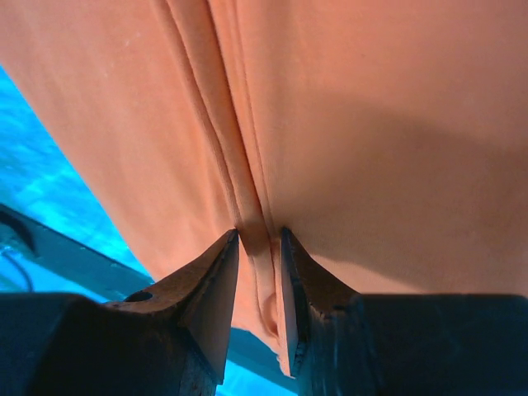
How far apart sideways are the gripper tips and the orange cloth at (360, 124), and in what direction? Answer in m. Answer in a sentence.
In the left-right direction, the orange cloth at (360, 124) is displaced from the claw by 0.032 m right.
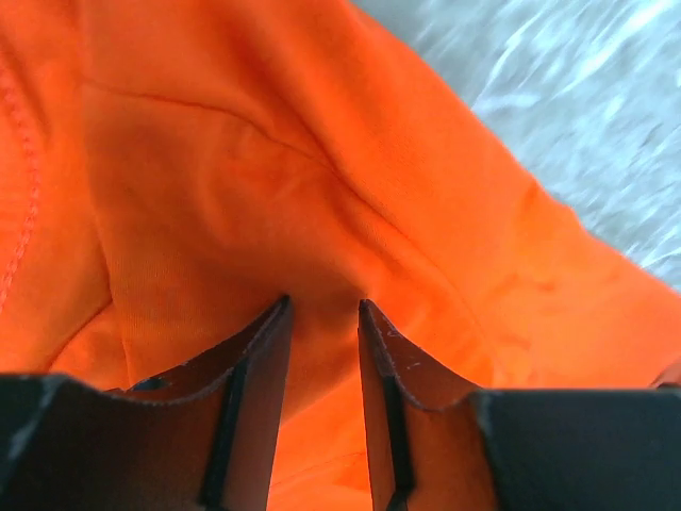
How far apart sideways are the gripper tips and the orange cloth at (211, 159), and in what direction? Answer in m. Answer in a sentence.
In the left-right direction, the orange cloth at (211, 159) is displaced from the claw by 0.031 m left.
